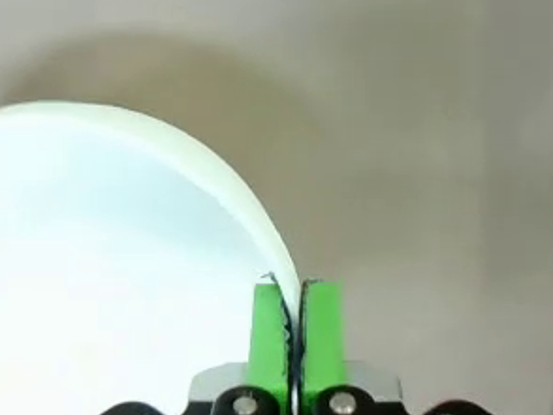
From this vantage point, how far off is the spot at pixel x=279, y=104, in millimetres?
roughly 180 millimeters
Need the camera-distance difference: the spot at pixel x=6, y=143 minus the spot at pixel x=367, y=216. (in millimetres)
roughly -38 millimeters
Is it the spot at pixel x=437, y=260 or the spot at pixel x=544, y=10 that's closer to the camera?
the spot at pixel x=544, y=10
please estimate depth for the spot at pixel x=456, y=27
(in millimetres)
roughly 164 millimeters
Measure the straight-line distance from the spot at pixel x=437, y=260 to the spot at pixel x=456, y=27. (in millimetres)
roughly 71 millimeters
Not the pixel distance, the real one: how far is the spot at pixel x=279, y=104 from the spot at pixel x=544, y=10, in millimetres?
roughly 74 millimeters
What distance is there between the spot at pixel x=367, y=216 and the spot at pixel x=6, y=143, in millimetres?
roughly 100 millimeters
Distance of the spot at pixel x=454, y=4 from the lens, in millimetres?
roughly 161 millimeters
